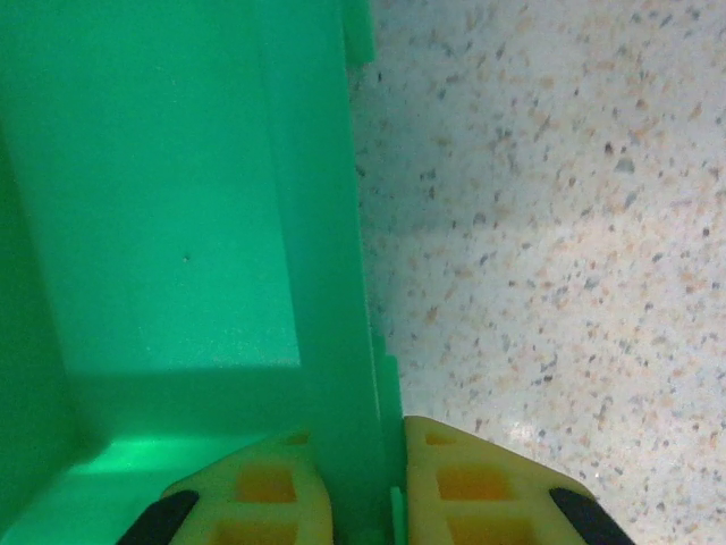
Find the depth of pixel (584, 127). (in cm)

12.4 cm

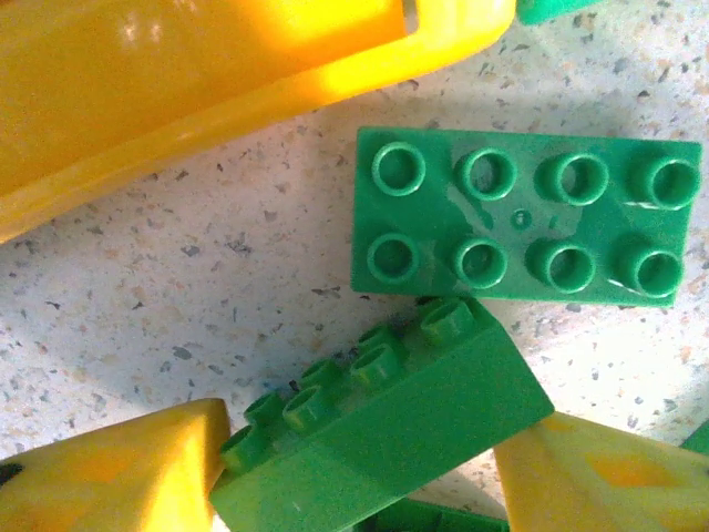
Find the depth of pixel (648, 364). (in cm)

10.5 cm

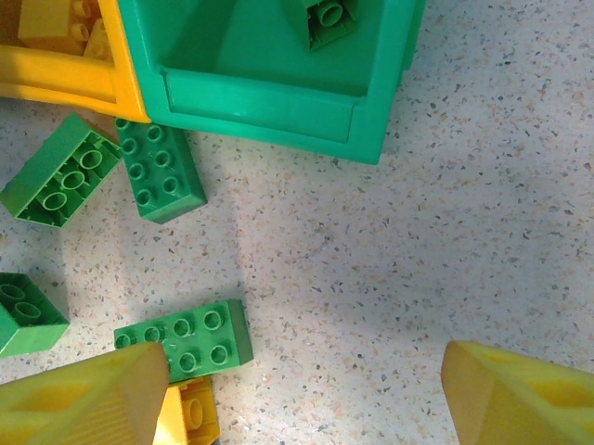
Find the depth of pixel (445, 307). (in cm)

17.2 cm

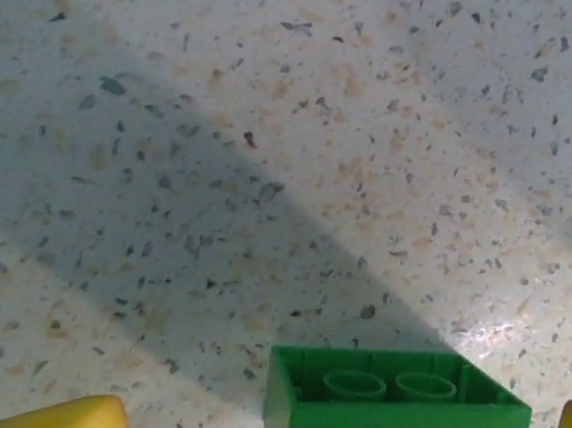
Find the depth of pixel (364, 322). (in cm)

12.3 cm

